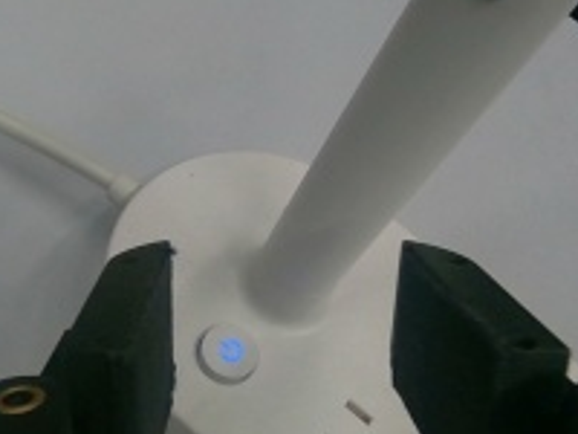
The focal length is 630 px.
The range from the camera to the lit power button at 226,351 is 161 mm.
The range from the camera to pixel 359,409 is 167 mm.
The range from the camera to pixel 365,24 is 315 mm.
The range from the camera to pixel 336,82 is 285 mm.
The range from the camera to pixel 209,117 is 249 mm.
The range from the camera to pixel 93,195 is 211 mm.
